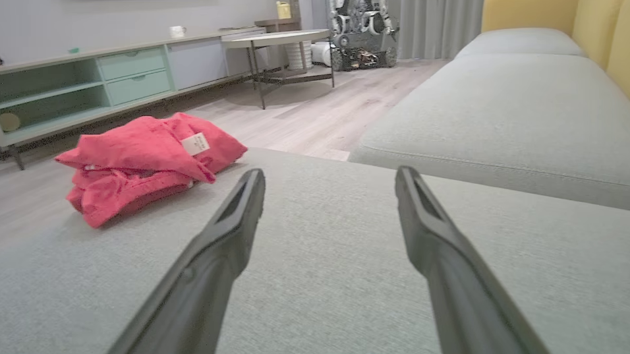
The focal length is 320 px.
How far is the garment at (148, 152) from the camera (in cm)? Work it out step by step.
Physical span ~ 11.6 cm
Opposite edges: (135, 118), (165, 196)
Span in the image = sqrt((165 - 135)**2 + (196 - 118)**2) = 84 px
Depth = focal length * physical span / span in the image = 320 * 11.6 / 84 = 44.2 cm
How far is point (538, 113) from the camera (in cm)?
63.4
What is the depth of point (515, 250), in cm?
27.8
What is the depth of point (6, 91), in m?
1.681
